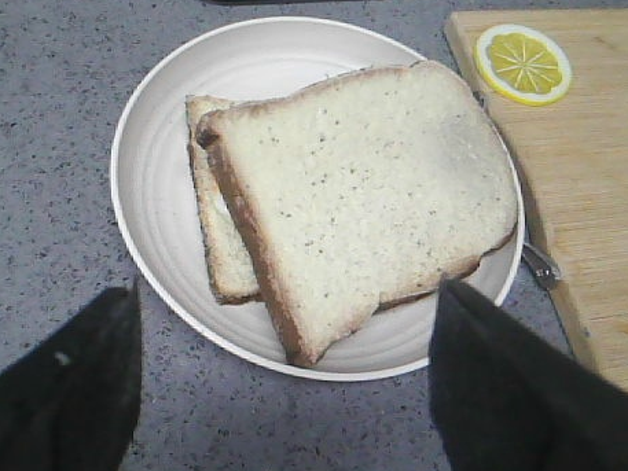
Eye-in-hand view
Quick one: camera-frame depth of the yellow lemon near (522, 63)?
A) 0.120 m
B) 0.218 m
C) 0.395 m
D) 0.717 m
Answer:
C
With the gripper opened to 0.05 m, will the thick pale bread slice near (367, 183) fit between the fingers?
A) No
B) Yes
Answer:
A
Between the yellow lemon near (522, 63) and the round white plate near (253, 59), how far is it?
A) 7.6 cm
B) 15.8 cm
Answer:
B
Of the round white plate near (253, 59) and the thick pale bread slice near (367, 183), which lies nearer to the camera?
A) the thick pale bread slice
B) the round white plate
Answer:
A
